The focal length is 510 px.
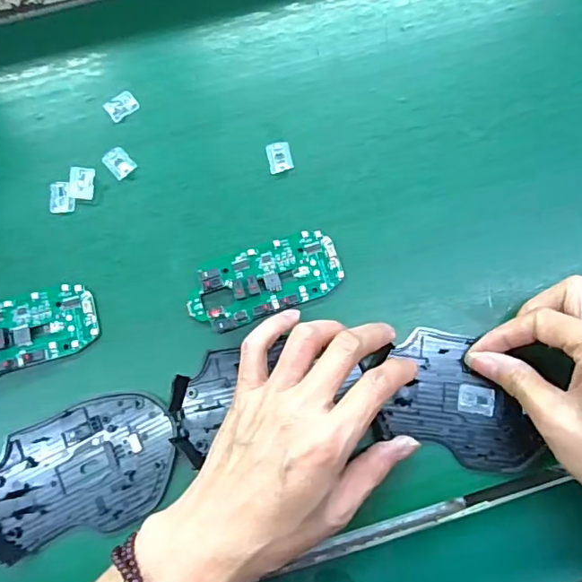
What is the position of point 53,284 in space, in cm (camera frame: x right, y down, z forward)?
(-15.2, -0.4, 33.2)

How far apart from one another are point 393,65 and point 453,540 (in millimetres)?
310

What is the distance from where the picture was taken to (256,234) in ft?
1.11

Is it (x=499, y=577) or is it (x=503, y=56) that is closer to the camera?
(x=499, y=577)

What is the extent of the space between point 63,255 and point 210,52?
174mm

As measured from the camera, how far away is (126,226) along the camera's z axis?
1.127 ft

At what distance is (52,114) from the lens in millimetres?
356

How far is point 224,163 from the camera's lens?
35.0 cm

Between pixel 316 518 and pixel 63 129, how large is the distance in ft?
0.98

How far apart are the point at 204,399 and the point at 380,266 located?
138 mm

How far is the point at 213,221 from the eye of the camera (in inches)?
13.49

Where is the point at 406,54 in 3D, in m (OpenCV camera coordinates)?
(0.082, -0.168, 0.358)

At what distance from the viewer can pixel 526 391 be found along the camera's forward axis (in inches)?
10.88

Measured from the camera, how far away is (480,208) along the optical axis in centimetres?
33.5

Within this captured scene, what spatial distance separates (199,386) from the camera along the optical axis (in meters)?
0.31

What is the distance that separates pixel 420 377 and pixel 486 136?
0.17 metres

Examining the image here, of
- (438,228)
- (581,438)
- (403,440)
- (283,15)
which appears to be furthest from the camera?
(283,15)

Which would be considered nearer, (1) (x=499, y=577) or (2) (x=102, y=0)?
(1) (x=499, y=577)

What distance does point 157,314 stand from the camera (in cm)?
32.7

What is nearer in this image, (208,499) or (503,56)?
(208,499)

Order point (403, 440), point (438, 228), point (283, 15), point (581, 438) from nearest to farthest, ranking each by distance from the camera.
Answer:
point (581, 438) → point (403, 440) → point (438, 228) → point (283, 15)

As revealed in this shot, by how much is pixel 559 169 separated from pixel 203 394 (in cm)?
27.6

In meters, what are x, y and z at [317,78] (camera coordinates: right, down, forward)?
(0.019, -0.149, 0.356)
